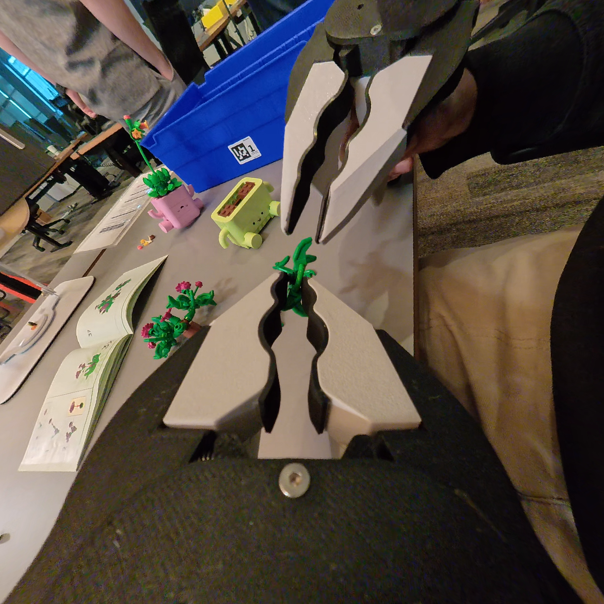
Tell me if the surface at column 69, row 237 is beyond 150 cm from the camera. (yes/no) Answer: Yes.
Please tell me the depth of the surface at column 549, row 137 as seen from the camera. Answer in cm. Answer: 19.7
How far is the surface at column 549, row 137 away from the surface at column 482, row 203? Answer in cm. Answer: 97.0
